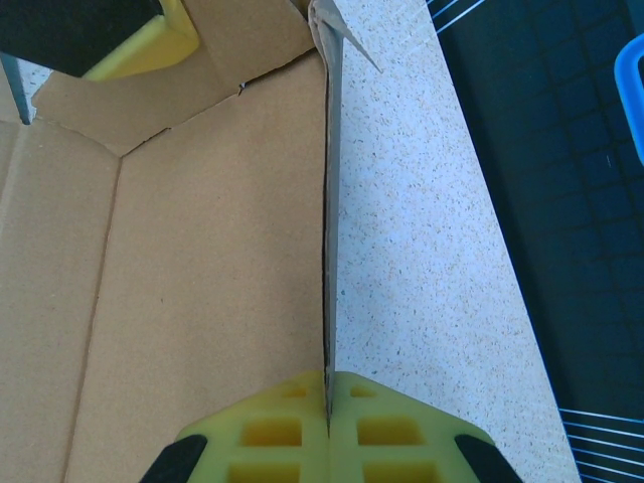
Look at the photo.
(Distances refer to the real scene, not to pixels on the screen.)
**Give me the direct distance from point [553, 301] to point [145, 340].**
46.2 centimetres

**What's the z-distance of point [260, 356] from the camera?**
13.3 centimetres

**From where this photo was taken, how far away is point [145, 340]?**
17.6 centimetres

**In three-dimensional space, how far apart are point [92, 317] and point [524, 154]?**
44.8 centimetres

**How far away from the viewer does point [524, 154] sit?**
44.6 centimetres

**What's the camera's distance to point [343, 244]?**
32.6 centimetres

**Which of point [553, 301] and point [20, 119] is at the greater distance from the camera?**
point [553, 301]

